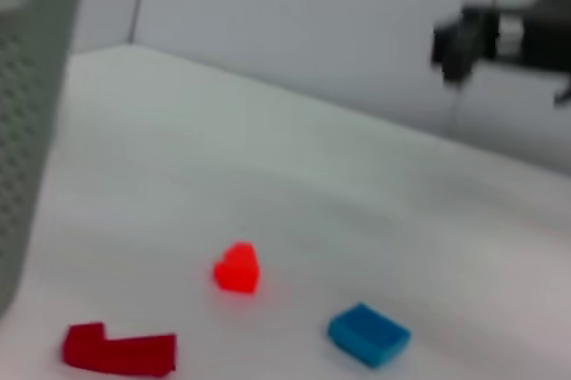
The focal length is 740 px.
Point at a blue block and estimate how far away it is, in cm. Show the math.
Position in the image: (361, 331)
Edges: (337, 316), (397, 353)
Apparent size = sqrt((397 - 337)^2 + (353 - 316)^2) = 70 px
True size: about 3.4 cm
Distance = focal length * true size / apparent size = 740 * 3.4 / 70 = 35.9 cm
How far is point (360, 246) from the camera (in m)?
0.501
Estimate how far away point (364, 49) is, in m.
0.839
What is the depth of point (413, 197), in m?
0.614
